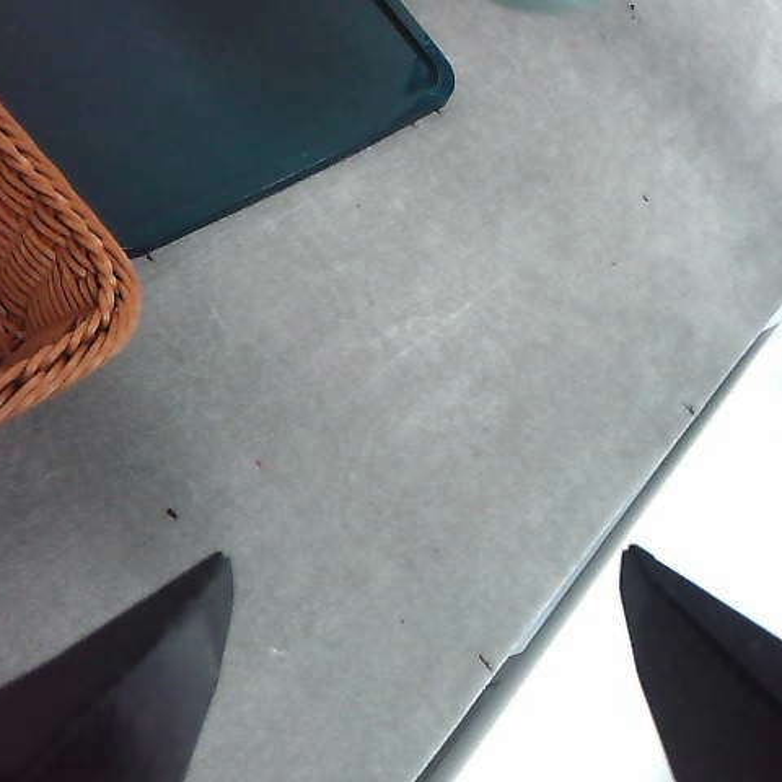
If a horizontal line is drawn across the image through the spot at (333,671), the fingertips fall above it.
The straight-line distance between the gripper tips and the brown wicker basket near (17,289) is 24.9 cm.
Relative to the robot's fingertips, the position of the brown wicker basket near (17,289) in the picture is higher.
